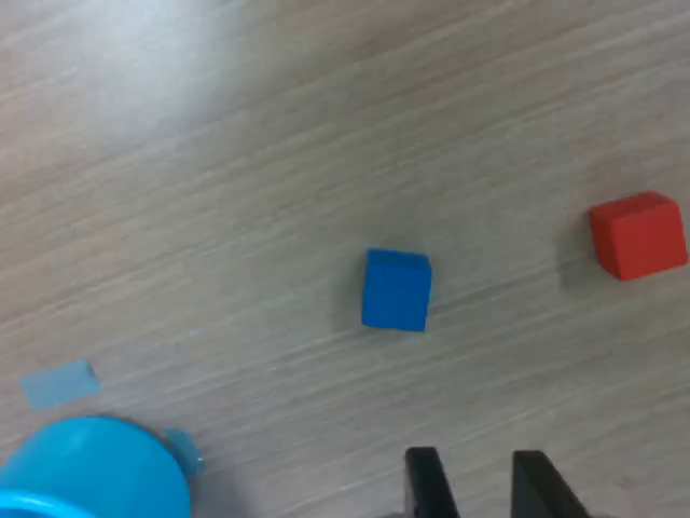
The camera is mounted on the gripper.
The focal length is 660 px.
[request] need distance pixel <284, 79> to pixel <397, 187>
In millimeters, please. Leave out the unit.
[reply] 62
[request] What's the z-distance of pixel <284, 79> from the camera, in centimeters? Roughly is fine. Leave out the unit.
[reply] 26
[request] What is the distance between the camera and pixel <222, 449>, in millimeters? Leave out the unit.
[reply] 303
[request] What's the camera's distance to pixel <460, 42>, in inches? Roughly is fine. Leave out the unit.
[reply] 10
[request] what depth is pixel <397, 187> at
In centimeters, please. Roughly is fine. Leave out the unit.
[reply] 27
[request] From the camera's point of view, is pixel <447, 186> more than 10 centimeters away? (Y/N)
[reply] Y
